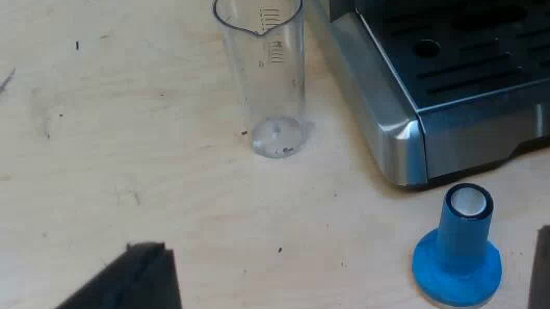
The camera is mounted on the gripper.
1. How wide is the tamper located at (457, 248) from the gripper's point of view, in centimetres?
4.5 centimetres
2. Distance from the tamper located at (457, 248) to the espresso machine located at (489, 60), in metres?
I'd say 0.138 metres.
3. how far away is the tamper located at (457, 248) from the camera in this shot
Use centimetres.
That's 33.8 centimetres.
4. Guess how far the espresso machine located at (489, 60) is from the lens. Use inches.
Depth: 16.3 inches.
